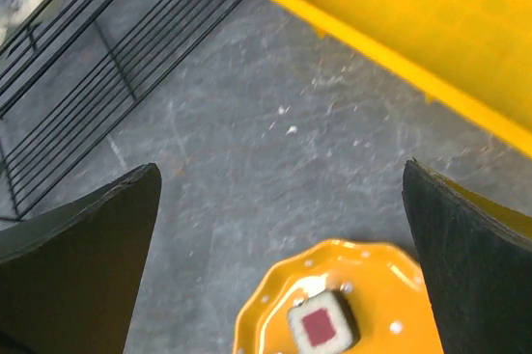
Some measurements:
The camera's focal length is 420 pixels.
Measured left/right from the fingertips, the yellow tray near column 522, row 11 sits 20 centimetres right.
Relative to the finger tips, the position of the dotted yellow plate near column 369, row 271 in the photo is lower.
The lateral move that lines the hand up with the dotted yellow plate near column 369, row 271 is 7 centimetres right.
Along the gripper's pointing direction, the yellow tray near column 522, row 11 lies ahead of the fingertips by 21 centimetres.
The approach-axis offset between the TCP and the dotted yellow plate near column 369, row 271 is 3 centimetres.
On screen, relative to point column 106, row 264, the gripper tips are higher.
